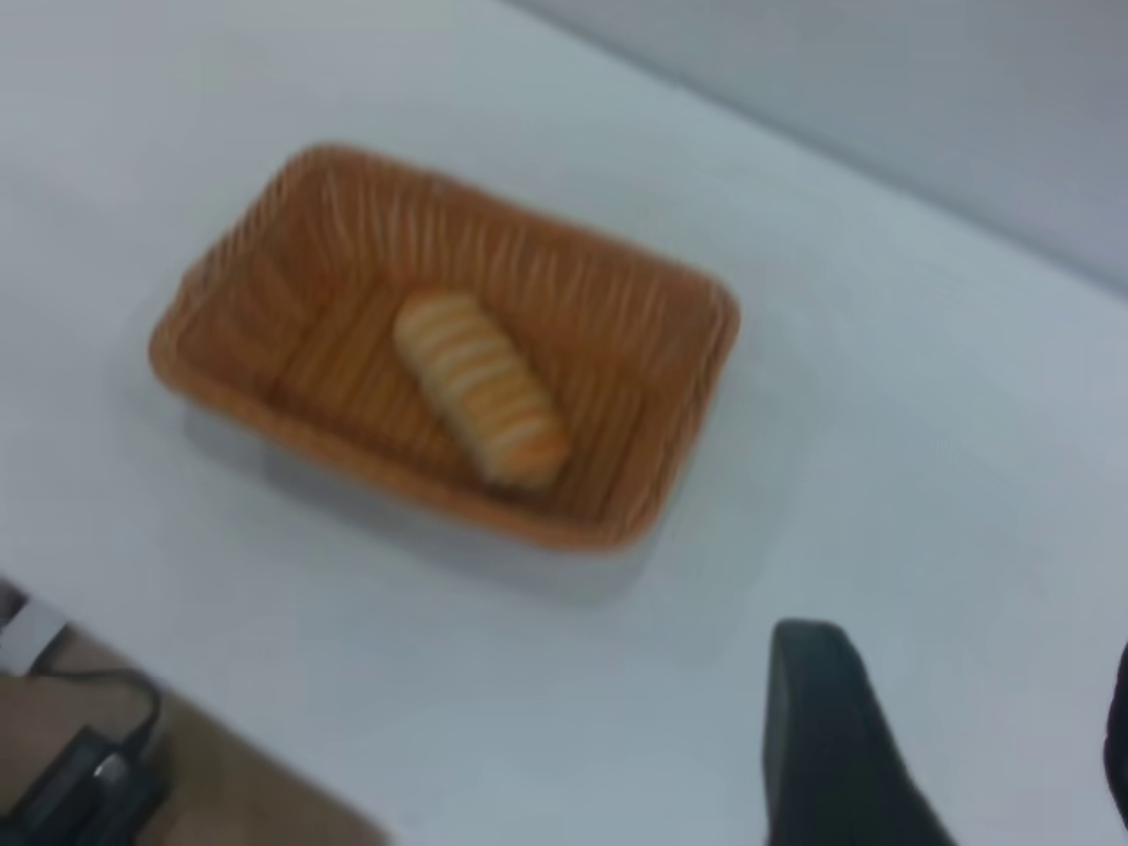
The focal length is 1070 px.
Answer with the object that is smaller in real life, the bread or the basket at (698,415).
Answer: bread
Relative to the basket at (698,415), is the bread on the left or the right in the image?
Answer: left
